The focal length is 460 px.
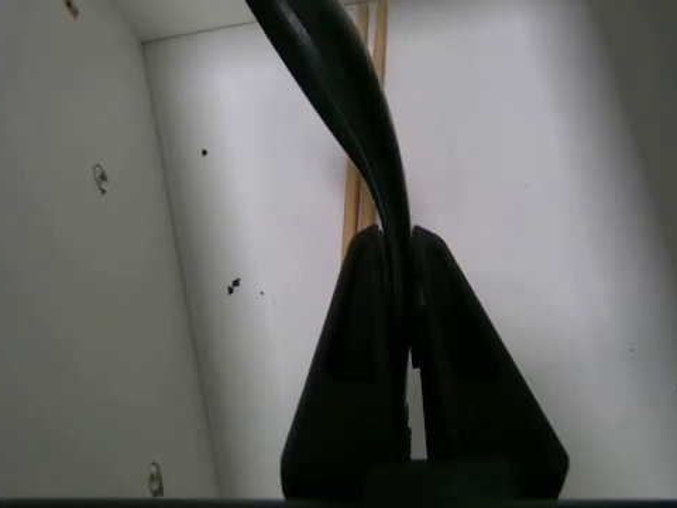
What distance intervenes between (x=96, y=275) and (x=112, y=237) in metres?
0.019

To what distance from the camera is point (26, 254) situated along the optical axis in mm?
118

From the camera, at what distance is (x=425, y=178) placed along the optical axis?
21.7 cm

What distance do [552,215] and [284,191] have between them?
12.8 centimetres

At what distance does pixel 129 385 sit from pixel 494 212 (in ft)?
0.545

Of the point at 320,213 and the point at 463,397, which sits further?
the point at 320,213

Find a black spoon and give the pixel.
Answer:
(356, 113)

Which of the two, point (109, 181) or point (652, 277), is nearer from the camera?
point (109, 181)

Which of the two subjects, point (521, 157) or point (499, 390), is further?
point (521, 157)

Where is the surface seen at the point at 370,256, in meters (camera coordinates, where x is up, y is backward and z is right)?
(0.000, -0.105, 0.007)

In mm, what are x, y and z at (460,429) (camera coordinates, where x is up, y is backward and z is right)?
(-27, -69, 19)

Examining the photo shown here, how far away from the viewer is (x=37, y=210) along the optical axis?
4.92 inches

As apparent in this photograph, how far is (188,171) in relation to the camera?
0.727 feet

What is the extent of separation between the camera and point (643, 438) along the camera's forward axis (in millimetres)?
197

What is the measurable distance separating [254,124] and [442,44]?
3.98 inches

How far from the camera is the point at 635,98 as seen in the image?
21.7cm

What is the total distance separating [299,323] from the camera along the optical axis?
0.211 meters

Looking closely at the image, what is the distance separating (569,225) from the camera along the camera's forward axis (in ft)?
0.692
